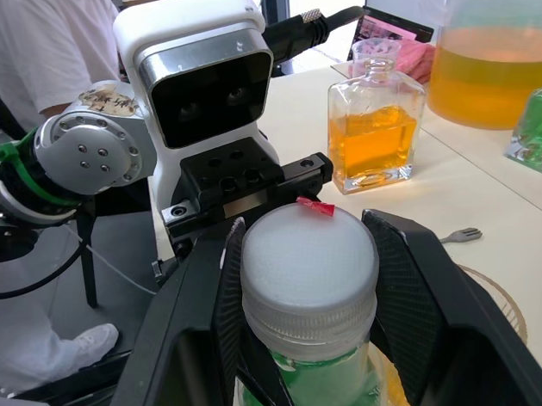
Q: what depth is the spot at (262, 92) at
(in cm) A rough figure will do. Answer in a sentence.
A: The spot at (262, 92) sits 12 cm from the camera.
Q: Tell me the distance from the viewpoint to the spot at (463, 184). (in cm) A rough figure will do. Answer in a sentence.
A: From where the picture was taken, the spot at (463, 184) is about 40 cm away.
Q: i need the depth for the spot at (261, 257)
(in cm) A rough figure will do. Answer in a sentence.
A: From the viewpoint of this photo, the spot at (261, 257) is 9 cm away.
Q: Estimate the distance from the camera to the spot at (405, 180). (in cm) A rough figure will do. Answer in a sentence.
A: From the lens, the spot at (405, 180) is about 42 cm away.
